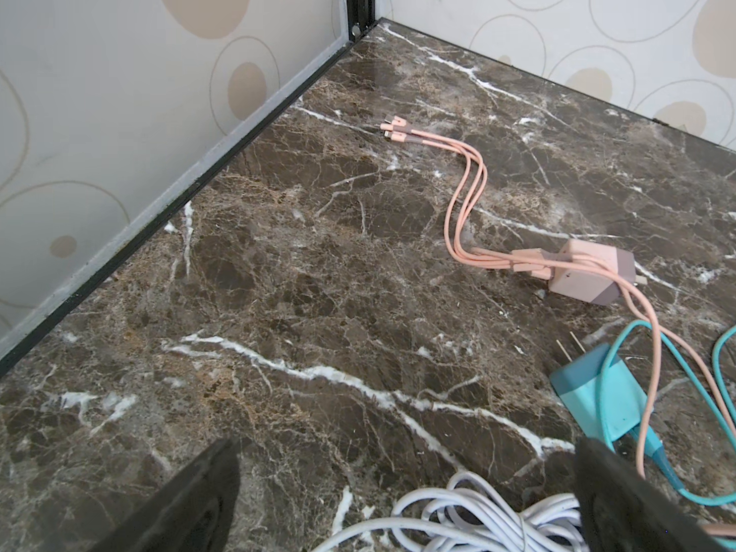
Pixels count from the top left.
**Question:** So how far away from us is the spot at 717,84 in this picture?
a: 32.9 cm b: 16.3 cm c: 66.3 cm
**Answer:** a

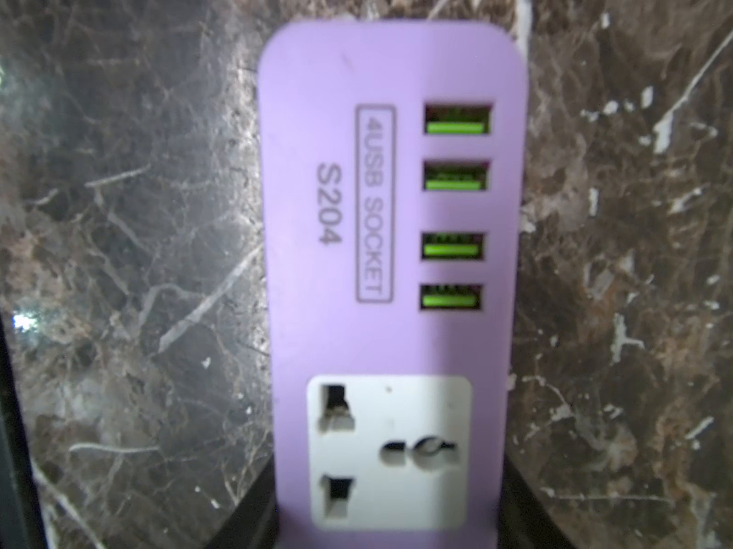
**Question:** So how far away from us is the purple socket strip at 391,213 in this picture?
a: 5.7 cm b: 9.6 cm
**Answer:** a

